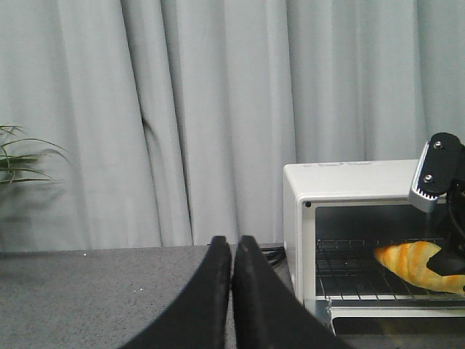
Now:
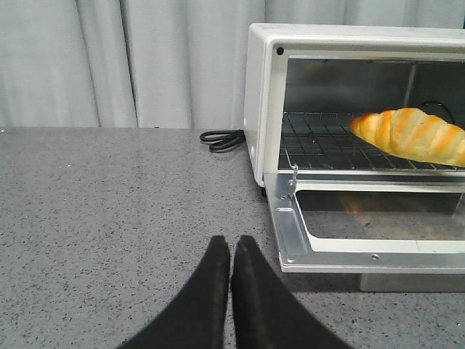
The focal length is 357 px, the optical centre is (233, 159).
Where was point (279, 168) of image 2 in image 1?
[317, 295]
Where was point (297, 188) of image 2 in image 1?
[333, 316]
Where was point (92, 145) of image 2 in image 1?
[157, 266]
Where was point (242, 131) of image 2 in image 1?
[283, 249]
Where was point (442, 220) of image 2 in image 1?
out of view
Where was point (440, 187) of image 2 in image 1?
[460, 312]
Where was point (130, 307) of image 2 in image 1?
out of view
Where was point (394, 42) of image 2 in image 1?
[398, 197]
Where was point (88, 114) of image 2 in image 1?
[152, 235]
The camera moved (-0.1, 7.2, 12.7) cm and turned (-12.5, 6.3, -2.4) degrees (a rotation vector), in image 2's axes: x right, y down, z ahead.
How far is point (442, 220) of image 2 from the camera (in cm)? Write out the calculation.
In image 1: out of view, so can't triangulate
Estimated depth ≈ 43.4 cm
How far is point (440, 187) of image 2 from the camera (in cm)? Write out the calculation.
In image 1: (460, 312)
Lens distortion: small
With the camera's turn undone = (460, 312) rotated by (12.5, -6.3, 2.4) degrees = (392, 228)
Parallax in x = 392 - 440 = -48 px
Pixels from centre = 392 - 233 = 159 px
Depth = (focal length × move right - pixels from centre × move ahead) / parallax = (357 × (-0.1) - 159 × 12.7) / (-48) = (-35.7 - 2019.3) / (-48) = -2055 / (-48) = 42.8 cm
